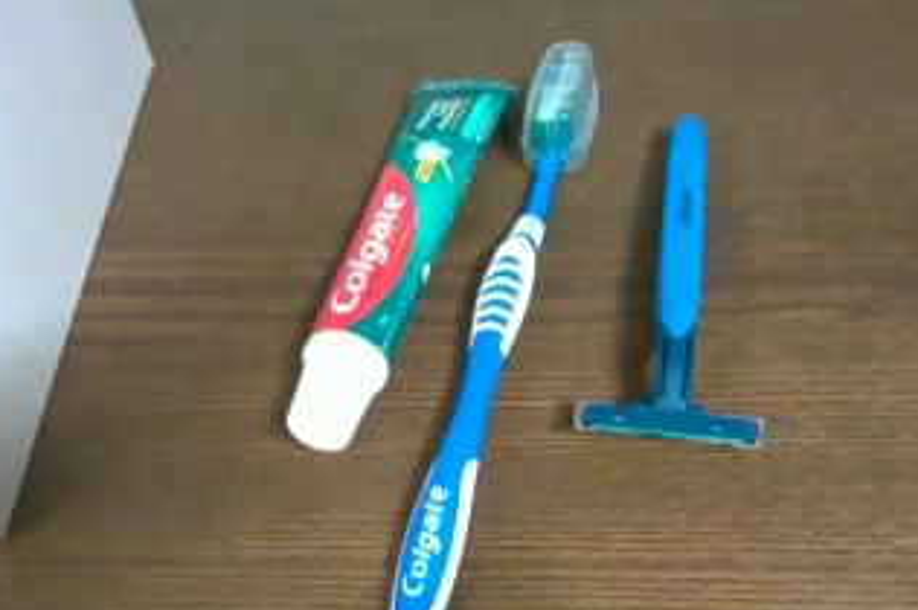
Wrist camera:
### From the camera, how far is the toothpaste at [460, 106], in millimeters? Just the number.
289

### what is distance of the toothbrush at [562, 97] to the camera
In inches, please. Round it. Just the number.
11

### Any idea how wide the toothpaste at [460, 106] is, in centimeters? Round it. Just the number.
2

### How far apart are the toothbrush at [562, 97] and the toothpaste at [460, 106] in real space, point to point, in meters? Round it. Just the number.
0.03

